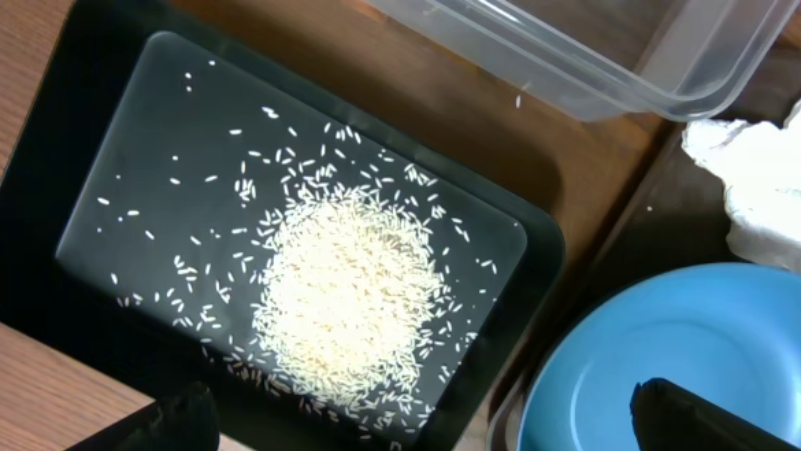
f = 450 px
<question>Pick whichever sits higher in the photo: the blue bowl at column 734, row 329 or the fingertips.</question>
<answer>The blue bowl at column 734, row 329.</answer>
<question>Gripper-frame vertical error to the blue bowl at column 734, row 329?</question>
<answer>8.4 cm down.</answer>
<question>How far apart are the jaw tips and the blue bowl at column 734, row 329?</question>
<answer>24.6 cm.</answer>
